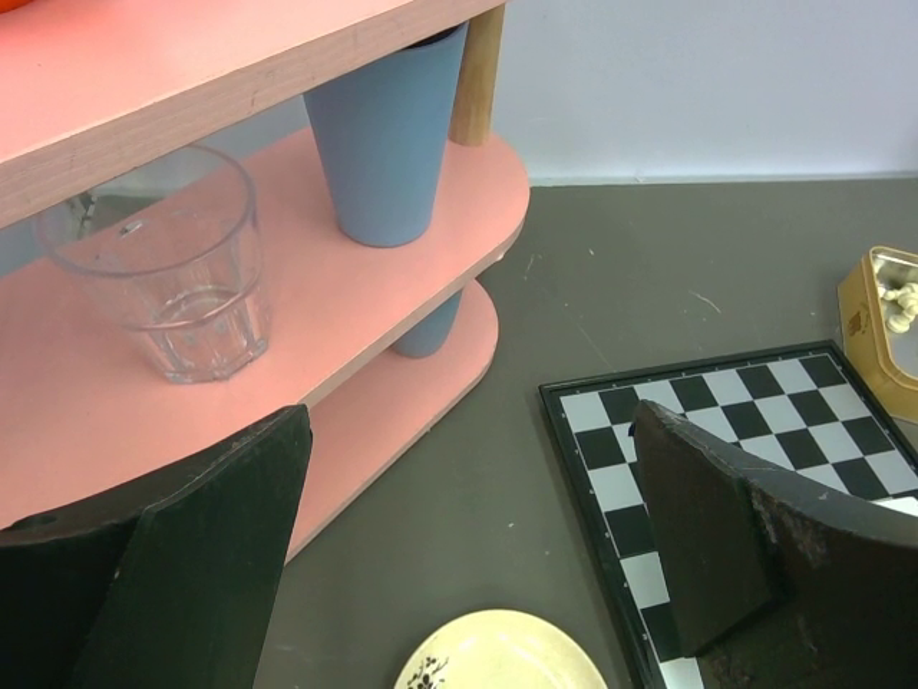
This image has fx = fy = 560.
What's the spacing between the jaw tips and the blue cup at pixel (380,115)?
7.0 inches.
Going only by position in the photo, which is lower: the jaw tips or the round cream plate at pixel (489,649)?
The round cream plate at pixel (489,649).
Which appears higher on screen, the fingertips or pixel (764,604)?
The fingertips.
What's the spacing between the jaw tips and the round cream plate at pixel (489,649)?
11.9 inches.
